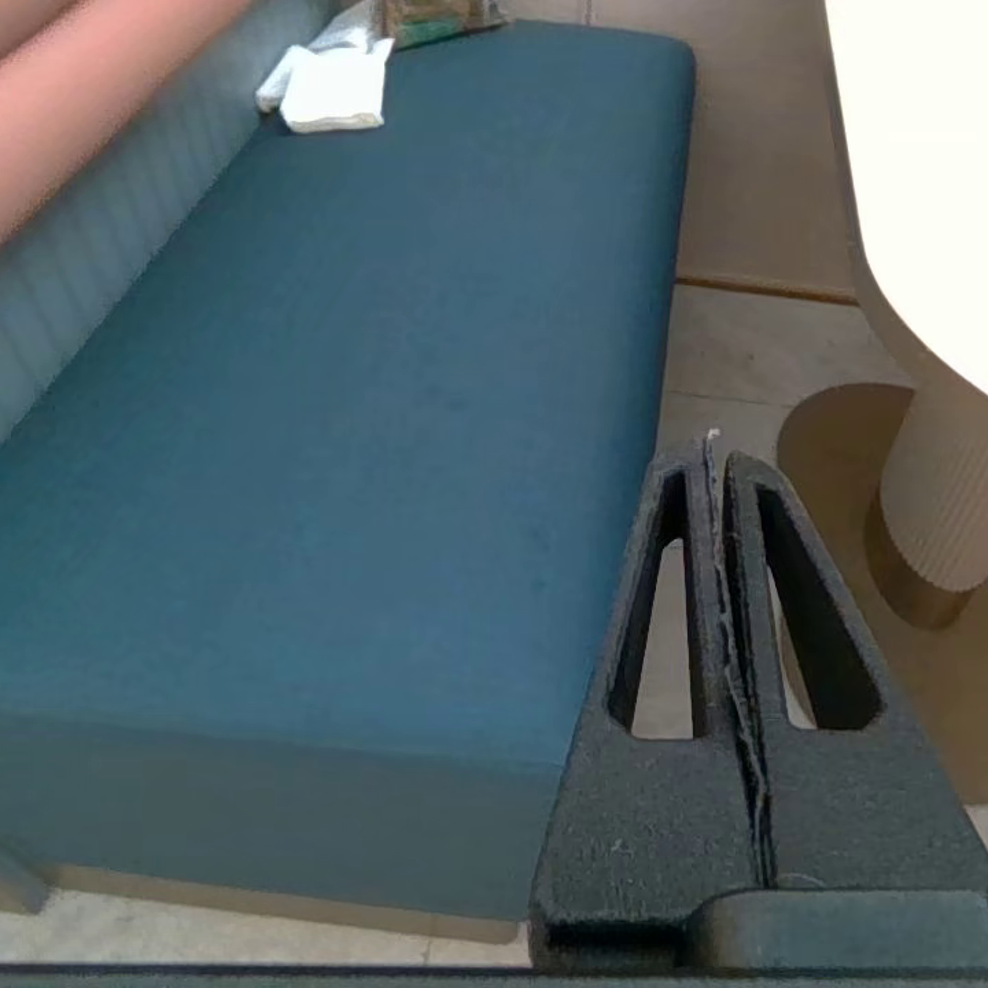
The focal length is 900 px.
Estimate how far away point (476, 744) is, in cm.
58.3
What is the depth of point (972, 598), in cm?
120.8
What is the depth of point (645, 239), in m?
0.98
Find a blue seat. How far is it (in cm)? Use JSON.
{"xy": [220, 649], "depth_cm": 60.7}
